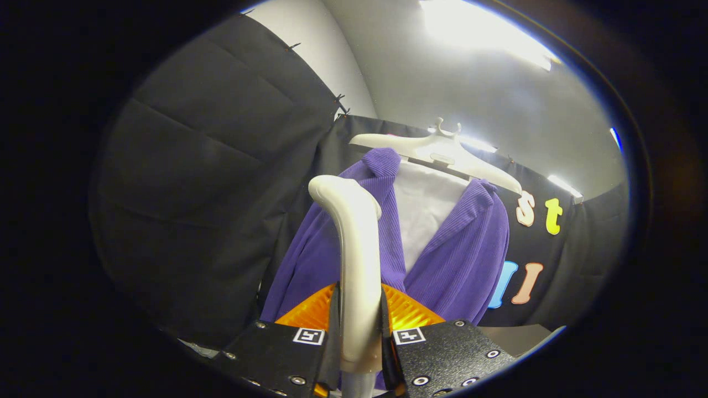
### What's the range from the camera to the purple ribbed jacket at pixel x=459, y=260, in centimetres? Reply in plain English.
The range from the camera to the purple ribbed jacket at pixel x=459, y=260 is 21.4 cm.

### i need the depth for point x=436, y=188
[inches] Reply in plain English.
Point x=436, y=188 sits 10.8 in from the camera.

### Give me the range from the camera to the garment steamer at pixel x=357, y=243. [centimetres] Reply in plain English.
The camera is separated from the garment steamer at pixel x=357, y=243 by 12.9 cm.

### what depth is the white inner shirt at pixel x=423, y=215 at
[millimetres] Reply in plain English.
From the viewpoint of this photo, the white inner shirt at pixel x=423, y=215 is 266 mm away.

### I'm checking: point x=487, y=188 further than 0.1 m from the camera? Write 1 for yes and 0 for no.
1

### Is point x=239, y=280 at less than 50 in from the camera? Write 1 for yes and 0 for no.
1

